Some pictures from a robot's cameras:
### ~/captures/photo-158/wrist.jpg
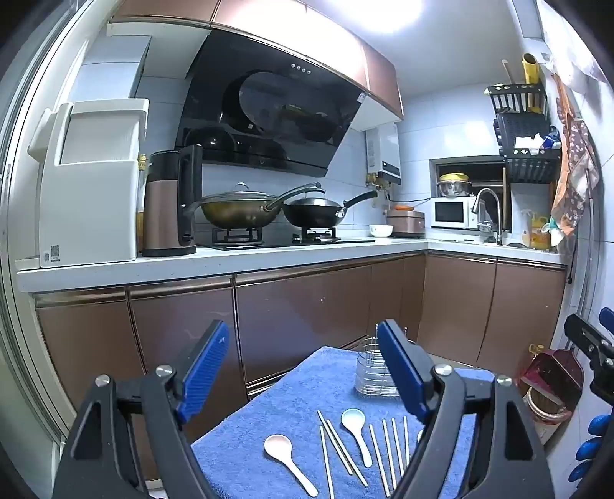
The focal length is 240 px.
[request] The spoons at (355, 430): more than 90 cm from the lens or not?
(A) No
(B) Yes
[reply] (A) No
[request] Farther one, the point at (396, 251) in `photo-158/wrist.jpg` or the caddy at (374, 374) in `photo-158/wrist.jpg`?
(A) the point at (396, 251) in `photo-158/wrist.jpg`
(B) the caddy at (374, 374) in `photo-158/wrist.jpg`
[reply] (A) the point at (396, 251) in `photo-158/wrist.jpg`
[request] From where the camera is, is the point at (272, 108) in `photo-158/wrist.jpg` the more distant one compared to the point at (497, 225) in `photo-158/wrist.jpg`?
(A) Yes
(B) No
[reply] (B) No
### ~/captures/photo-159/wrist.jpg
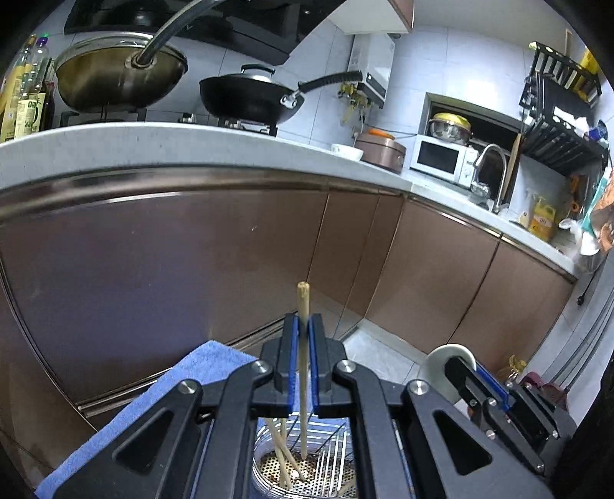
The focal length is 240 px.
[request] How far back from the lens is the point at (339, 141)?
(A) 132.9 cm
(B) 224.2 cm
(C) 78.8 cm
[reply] (A) 132.9 cm
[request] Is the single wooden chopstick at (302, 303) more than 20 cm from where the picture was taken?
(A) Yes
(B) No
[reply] (B) No
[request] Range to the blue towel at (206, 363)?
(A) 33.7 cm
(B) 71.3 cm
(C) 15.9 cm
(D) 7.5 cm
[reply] (A) 33.7 cm
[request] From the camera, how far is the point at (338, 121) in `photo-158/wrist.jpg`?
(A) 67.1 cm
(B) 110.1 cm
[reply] (B) 110.1 cm
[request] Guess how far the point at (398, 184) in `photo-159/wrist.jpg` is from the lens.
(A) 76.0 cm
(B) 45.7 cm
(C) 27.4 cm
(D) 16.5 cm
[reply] (A) 76.0 cm
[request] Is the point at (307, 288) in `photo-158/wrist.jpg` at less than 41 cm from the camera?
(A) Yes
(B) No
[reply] (B) No
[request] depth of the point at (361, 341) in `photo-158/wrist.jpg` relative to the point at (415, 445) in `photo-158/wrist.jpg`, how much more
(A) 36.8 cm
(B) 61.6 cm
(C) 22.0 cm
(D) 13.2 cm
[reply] (B) 61.6 cm
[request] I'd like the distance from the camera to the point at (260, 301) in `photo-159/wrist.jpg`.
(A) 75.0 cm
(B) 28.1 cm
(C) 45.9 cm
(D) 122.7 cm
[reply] (C) 45.9 cm
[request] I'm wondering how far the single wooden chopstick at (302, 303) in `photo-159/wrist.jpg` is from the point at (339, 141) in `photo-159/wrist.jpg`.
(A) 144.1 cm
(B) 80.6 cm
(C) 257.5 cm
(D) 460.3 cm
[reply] (A) 144.1 cm
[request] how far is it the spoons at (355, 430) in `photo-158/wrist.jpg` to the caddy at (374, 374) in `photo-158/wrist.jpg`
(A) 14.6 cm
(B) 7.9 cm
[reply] (A) 14.6 cm
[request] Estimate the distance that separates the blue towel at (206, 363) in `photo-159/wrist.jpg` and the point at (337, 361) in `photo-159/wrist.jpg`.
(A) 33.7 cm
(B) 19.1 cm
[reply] (A) 33.7 cm
